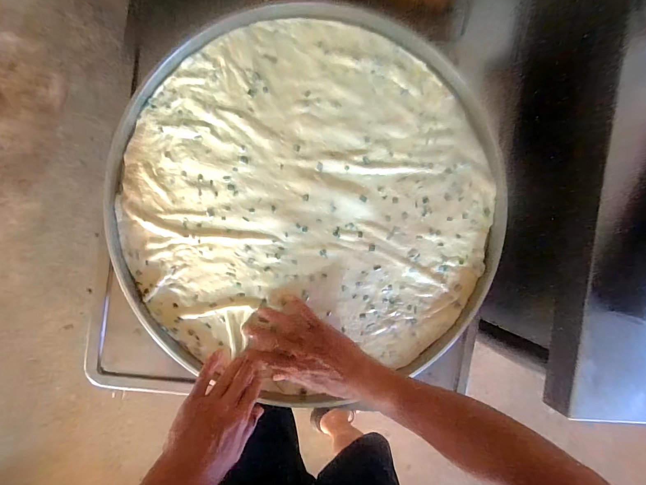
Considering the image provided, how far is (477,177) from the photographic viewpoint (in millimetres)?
524

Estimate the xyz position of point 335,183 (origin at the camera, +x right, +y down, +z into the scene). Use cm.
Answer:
(1.7, -8.8, 48.4)

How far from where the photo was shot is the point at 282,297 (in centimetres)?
48.3

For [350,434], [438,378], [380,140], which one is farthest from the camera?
[350,434]

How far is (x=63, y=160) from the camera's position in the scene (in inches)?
40.90

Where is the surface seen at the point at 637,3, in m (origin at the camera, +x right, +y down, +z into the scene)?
(0.440, -0.335, 0.482)

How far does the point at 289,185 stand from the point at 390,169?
0.519 ft

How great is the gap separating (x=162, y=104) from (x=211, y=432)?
42.7 cm

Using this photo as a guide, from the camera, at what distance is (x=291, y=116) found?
47.0 centimetres

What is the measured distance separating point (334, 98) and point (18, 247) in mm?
1206

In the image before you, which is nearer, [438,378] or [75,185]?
[438,378]

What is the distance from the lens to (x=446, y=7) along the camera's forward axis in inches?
19.63

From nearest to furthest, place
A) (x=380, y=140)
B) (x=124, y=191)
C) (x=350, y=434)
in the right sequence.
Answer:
(x=124, y=191) → (x=380, y=140) → (x=350, y=434)

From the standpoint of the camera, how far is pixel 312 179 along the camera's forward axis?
1.566 ft

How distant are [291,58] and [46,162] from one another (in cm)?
103.5

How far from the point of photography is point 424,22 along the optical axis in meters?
0.51

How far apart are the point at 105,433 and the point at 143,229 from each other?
1.14 meters

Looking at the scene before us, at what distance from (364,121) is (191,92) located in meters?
0.25

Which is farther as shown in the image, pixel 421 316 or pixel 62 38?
pixel 62 38

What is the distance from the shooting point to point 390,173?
1.641 ft

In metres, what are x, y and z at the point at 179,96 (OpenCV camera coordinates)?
(-0.201, -0.204, 0.440)

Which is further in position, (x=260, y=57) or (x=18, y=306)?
(x=18, y=306)

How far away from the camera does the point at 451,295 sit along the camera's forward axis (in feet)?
1.71
